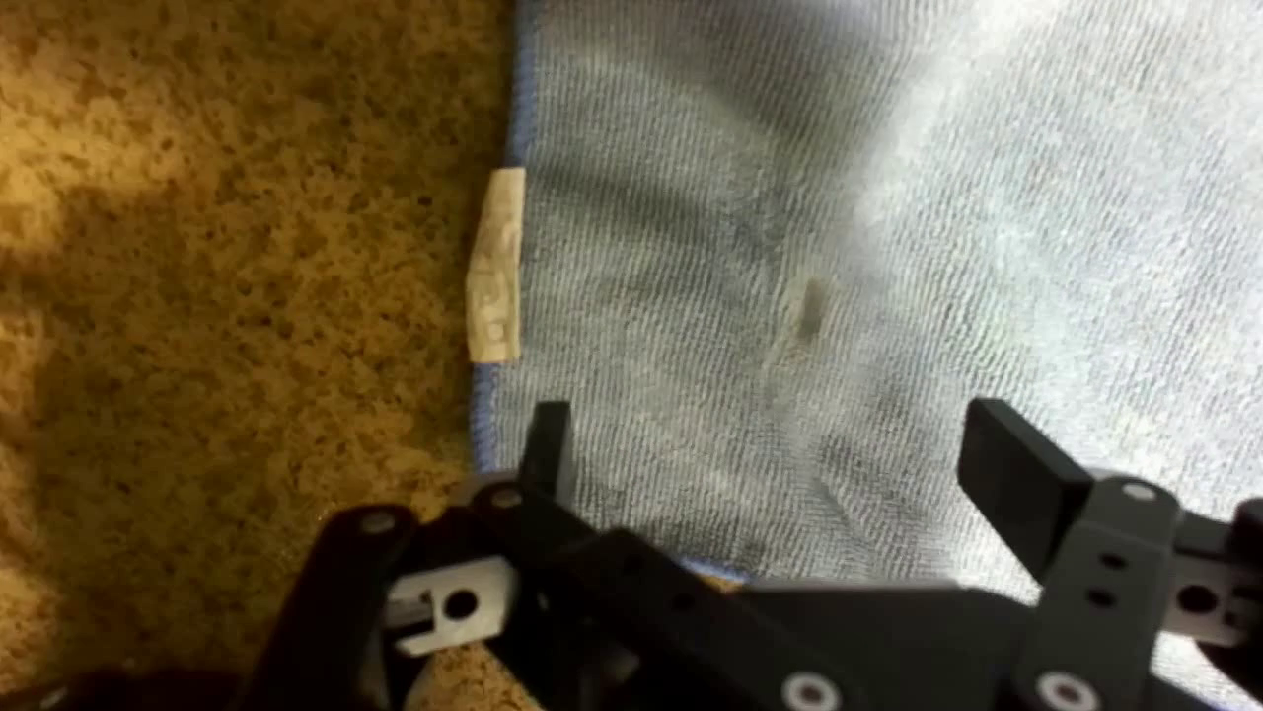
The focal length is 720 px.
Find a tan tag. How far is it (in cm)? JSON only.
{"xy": [497, 243], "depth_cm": 17.0}
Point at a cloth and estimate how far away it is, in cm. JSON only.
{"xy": [896, 205], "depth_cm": 17.9}
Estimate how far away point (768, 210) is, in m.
0.179
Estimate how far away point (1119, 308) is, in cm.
18.3
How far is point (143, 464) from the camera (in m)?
0.196
